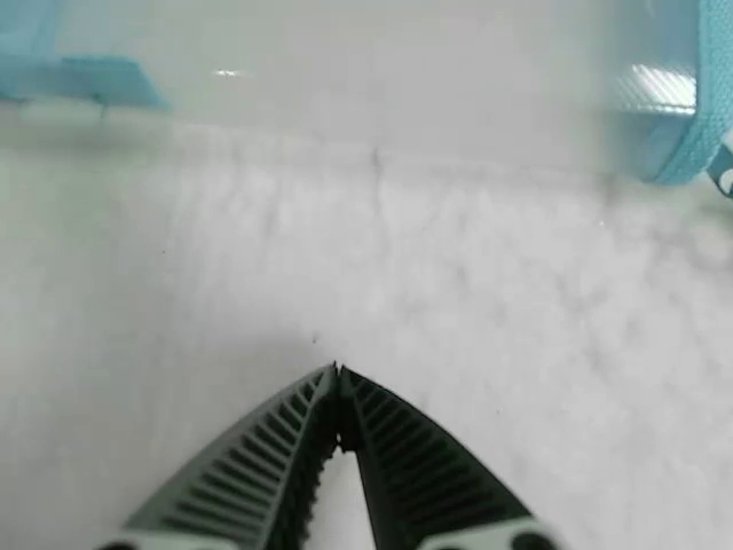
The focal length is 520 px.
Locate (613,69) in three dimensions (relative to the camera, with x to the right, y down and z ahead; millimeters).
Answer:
(79, -61, 160)

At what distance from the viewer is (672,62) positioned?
0.517 feet

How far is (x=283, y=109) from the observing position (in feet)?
0.560

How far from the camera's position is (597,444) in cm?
15.0

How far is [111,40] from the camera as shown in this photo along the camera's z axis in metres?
0.170

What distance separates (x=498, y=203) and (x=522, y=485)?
8.4 centimetres

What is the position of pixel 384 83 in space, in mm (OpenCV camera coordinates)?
(10, -60, 169)

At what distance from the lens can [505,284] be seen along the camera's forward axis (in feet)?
0.524

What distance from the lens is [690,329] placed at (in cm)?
15.3

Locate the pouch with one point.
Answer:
(690, 120)

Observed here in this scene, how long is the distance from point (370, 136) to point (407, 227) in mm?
33

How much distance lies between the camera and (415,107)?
0.170 meters

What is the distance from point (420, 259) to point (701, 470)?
0.325 ft

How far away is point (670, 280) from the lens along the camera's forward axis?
0.156 metres

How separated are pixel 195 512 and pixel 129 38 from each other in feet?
0.496
